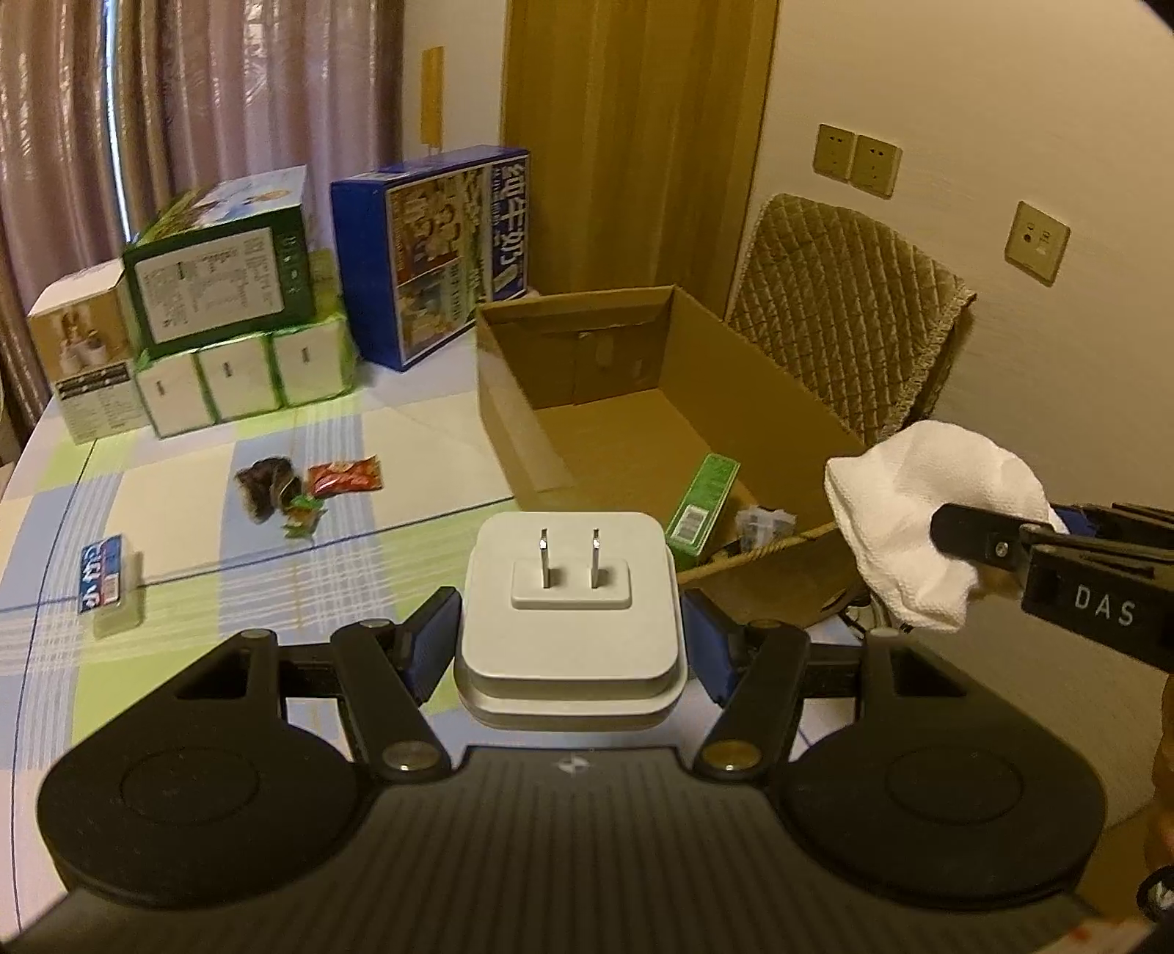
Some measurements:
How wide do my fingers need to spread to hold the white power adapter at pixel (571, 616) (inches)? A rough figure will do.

Something like 2 inches.

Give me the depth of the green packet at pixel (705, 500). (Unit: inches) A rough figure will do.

Around 16 inches.

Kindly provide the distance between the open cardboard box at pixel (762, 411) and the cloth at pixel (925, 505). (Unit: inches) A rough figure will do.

11 inches or so.

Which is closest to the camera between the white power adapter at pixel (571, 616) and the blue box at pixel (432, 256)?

The white power adapter is closest.

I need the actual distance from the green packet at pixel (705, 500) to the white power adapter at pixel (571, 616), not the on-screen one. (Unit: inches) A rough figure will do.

Just about 12 inches.

